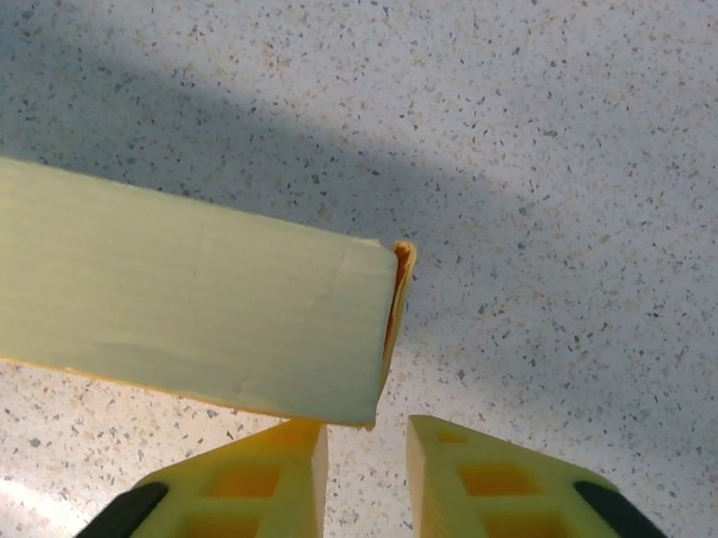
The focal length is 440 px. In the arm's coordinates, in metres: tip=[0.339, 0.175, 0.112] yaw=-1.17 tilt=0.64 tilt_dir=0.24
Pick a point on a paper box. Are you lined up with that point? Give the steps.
Paper box: pixel (191, 303)
Where the gripper would land if lowered vertically: (339, 391)
Error right in the image ≈ -0.034 m
Error up in the image ≈ 0.027 m
Image right, in the arm's axes = (cos(yaw), sin(yaw)) = (cos(-1.17), sin(-1.17)) = (0.390, -0.921)
Image up, in the arm's axes = (-sin(yaw), cos(yaw)) = (0.921, 0.390)
Move = error right × image right + error up × image up = -0.034 × (0.390, -0.921) + 0.027 × (0.921, 0.390) = (0.012, 0.042) m
Target = tip + move = (0.339, 0.175) + (0.012, 0.042) = (0.351, 0.217) m
Distance to move = √(0.012² + 0.042²) = 0.044 m
Lined up (within 0.02 m)? 0.044 ≥ 0.02, so no
